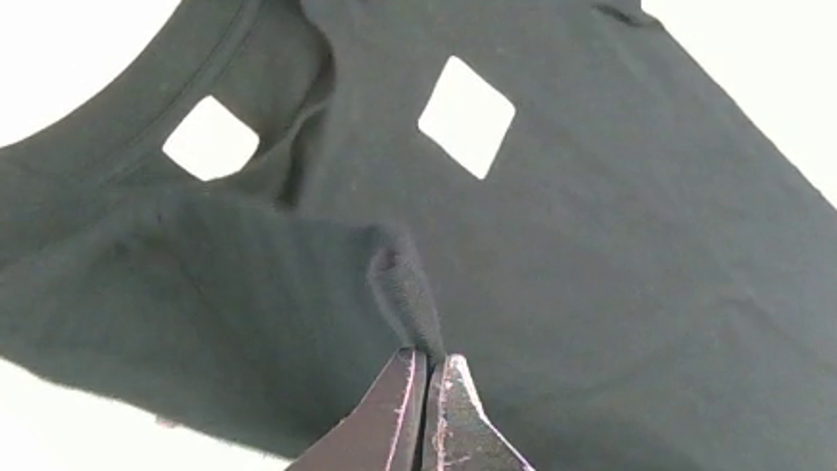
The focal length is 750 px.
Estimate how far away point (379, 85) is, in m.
0.384
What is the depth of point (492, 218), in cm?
42.2
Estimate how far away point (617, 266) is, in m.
0.479
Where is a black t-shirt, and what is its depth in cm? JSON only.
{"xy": [657, 302], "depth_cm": 49.9}
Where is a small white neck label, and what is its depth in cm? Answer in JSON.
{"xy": [465, 120], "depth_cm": 41.4}
